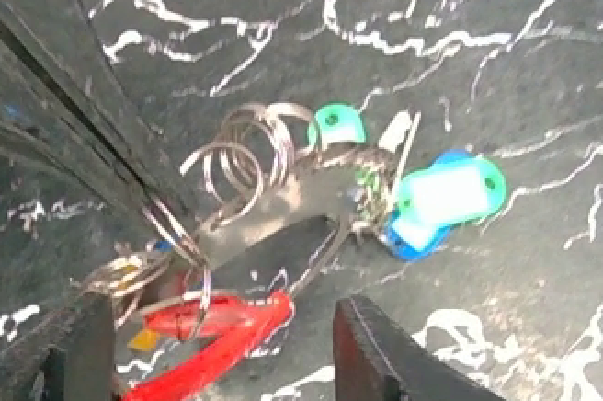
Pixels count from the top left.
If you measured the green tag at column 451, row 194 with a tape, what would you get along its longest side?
1.7in
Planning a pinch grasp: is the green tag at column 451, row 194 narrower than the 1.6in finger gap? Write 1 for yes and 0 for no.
1
